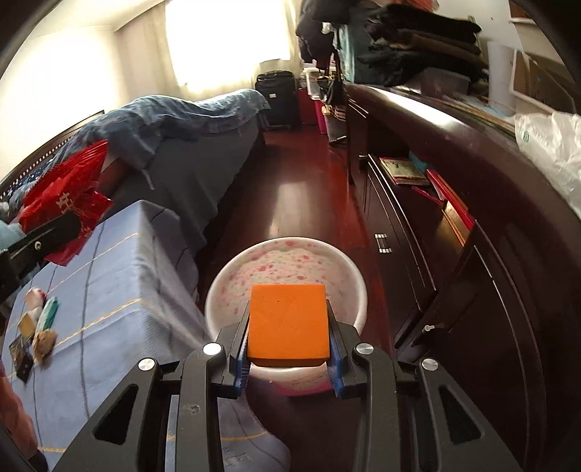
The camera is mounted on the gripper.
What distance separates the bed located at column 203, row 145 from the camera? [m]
From where the picture was taken, the bed located at column 203, row 145 is about 0.844 meters away.

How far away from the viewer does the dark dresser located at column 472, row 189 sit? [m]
The depth of the dark dresser located at column 472, row 189 is 0.190 meters.

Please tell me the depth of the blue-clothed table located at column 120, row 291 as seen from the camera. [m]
Seen from the camera, the blue-clothed table located at column 120, row 291 lies at a depth of 0.221 meters.

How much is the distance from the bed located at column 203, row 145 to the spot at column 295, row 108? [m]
Taking depth into account, the bed located at column 203, row 145 and the spot at column 295, row 108 are 1.857 meters apart.

